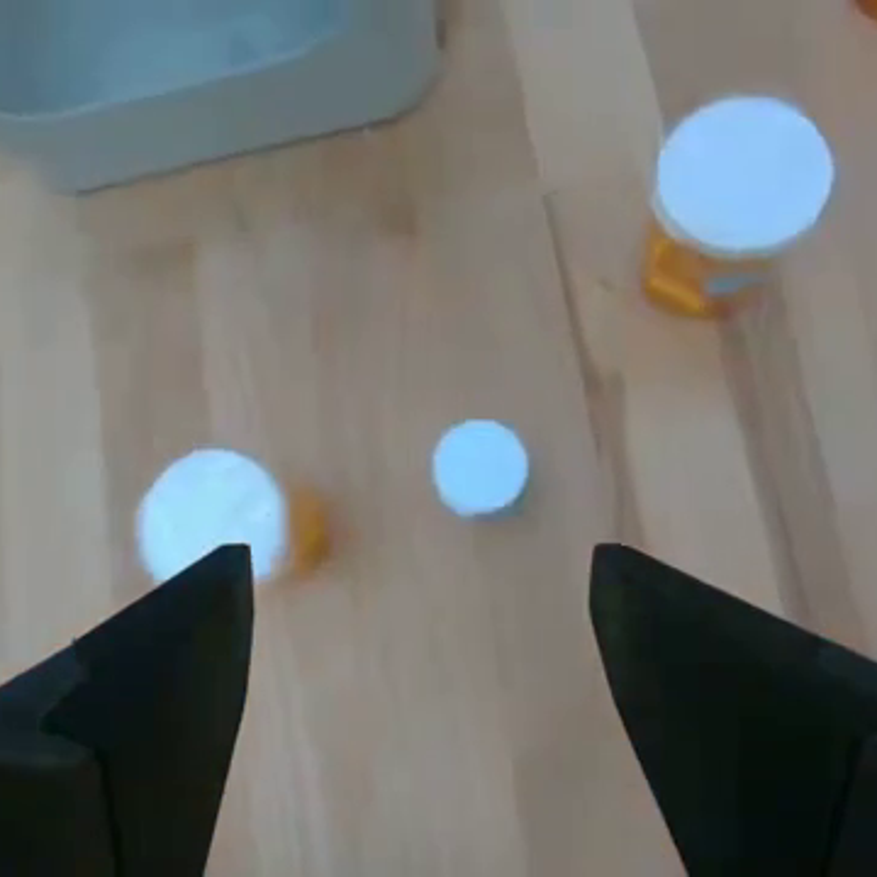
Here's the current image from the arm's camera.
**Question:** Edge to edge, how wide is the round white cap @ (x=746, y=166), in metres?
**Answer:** 0.045 metres

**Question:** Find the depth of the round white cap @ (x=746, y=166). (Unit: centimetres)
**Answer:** 21.2 centimetres

